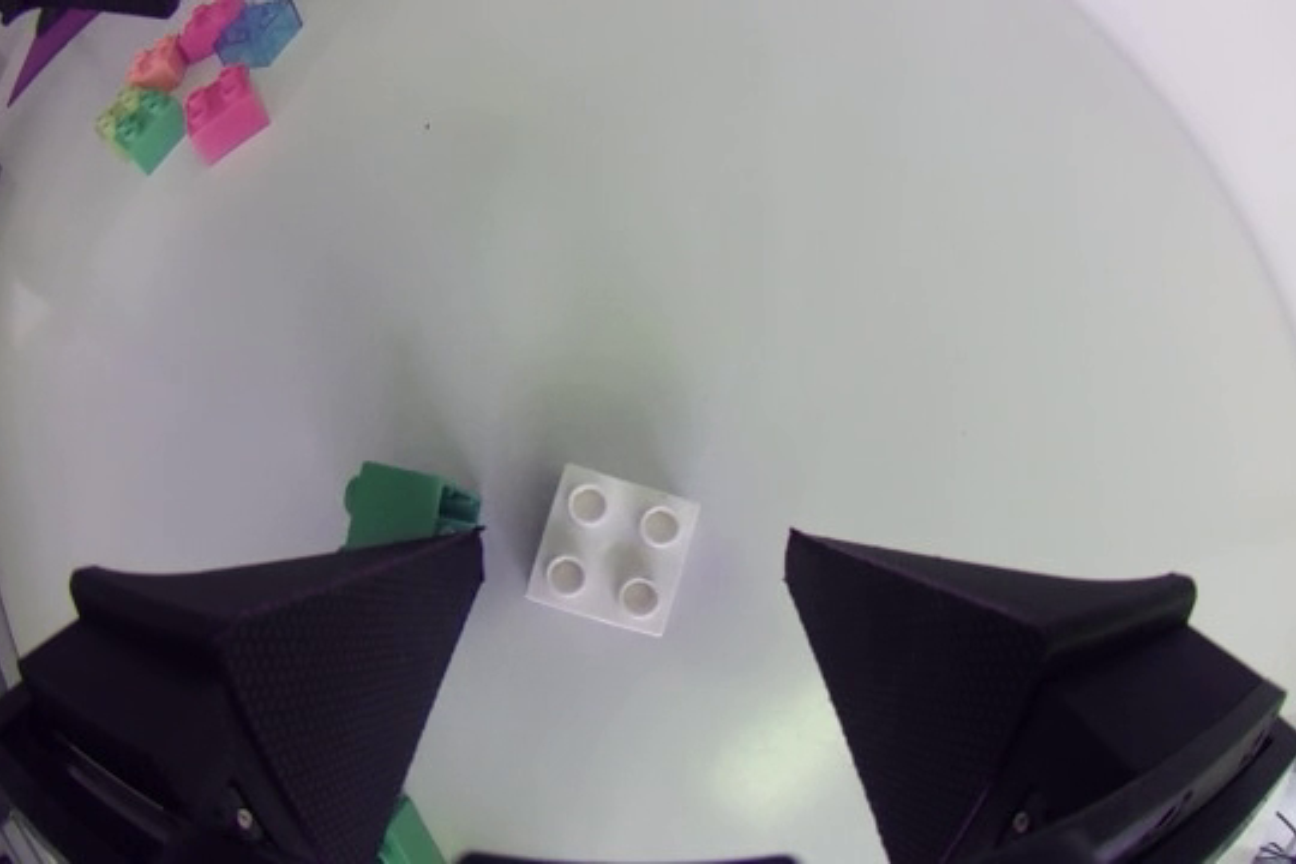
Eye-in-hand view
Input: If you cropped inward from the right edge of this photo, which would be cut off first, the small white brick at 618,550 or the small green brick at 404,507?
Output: the small white brick
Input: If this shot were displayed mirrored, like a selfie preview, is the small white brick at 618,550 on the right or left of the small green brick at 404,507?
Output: left
